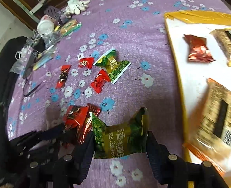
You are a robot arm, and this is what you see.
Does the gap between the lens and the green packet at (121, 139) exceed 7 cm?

yes

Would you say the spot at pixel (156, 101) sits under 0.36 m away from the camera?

yes

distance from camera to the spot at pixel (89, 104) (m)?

0.229

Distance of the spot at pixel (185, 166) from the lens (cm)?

5.8

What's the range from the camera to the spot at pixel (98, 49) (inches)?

10.7

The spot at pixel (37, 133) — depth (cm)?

19.2

